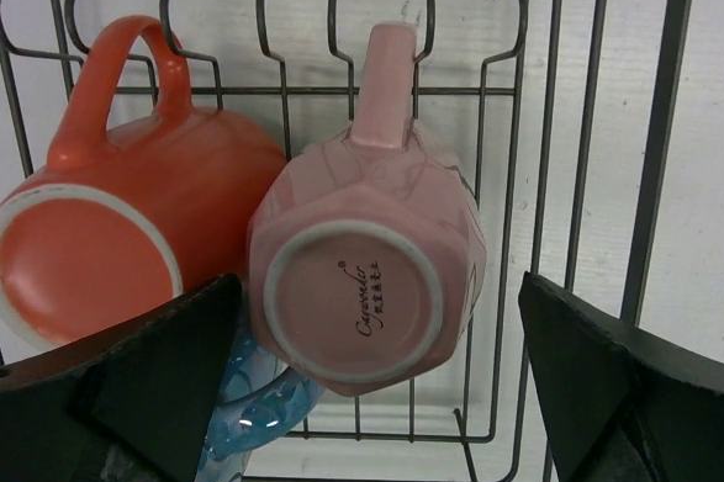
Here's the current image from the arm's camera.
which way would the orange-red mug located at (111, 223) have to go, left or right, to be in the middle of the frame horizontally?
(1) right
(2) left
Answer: (1) right
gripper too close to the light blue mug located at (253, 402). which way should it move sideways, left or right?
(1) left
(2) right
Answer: (2) right
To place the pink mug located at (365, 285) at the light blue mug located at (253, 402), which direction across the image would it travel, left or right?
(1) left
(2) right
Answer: (1) left
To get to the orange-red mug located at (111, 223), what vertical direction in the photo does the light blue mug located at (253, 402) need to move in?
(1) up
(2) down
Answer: (1) up
